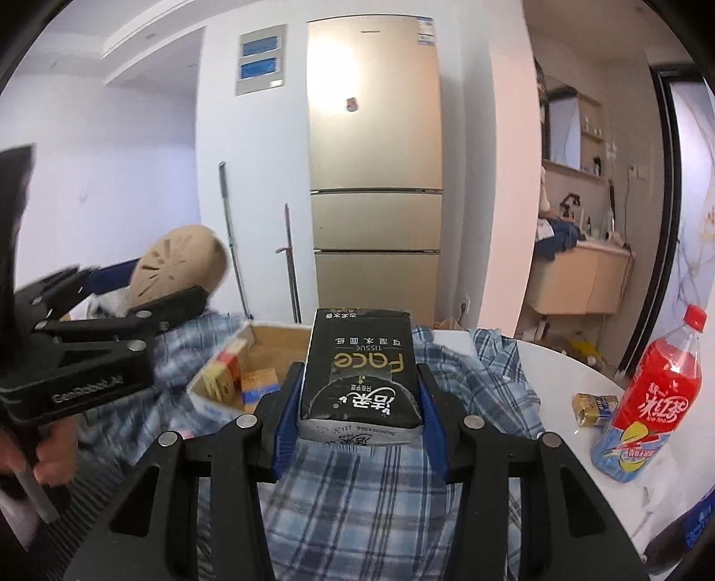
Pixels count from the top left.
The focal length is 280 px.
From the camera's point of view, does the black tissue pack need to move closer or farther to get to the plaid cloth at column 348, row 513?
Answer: Farther
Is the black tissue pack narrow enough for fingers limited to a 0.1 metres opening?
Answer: Yes
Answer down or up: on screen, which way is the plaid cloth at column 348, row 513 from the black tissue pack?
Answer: Down
